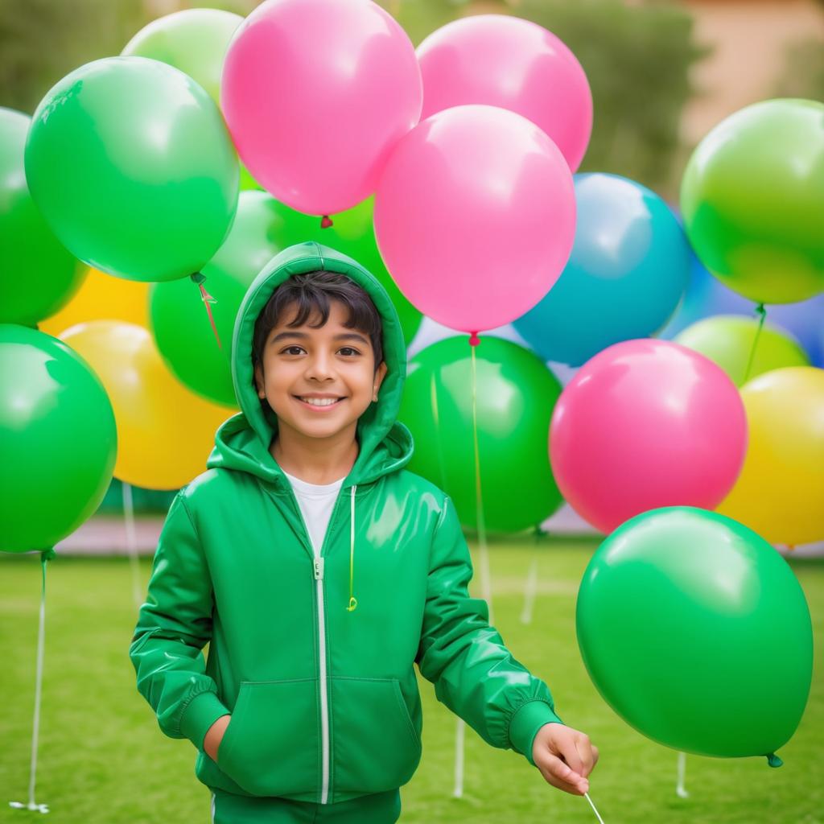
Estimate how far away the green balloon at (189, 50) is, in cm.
234.6
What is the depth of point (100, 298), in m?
2.818
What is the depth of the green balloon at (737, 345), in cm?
262.1
